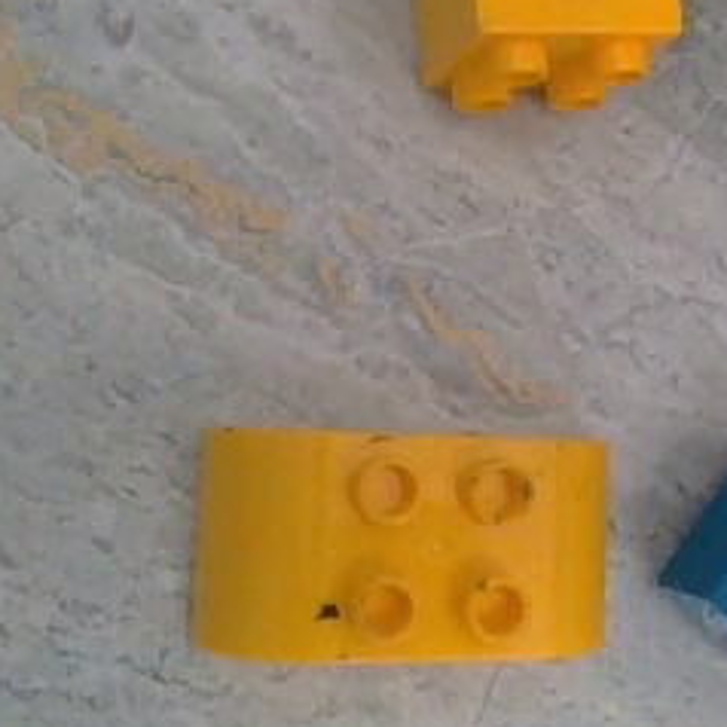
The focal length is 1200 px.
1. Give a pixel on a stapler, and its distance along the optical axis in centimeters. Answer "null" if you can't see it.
null
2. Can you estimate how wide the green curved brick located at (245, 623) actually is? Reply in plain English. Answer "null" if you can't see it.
null
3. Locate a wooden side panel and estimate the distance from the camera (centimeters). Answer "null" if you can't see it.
null
